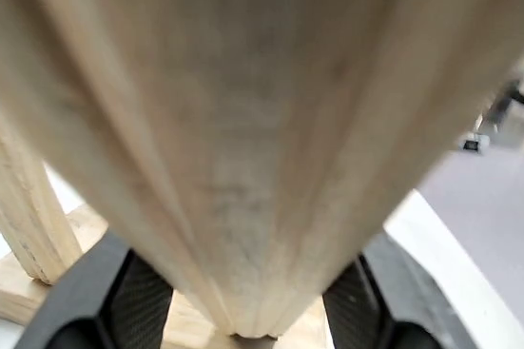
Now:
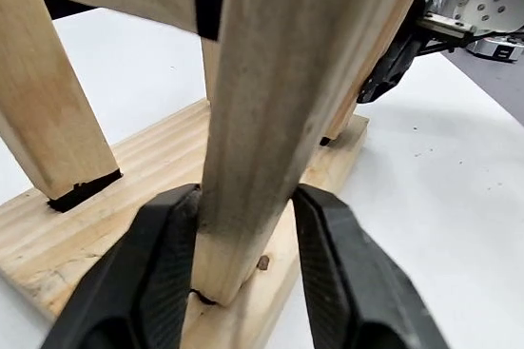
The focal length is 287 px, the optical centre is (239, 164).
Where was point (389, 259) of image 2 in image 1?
on the gripper
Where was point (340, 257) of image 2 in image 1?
on the gripper
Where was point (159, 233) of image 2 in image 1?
on the gripper
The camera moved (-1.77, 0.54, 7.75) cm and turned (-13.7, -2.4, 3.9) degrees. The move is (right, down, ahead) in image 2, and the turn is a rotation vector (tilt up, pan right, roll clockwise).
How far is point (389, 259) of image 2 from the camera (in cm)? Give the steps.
Match in image 1: it moves with the camera, so can't triangulate
Depth: about 6.2 cm
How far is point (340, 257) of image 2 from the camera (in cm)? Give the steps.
Match in image 1: it moves with the camera, so can't triangulate
Depth: about 6.2 cm
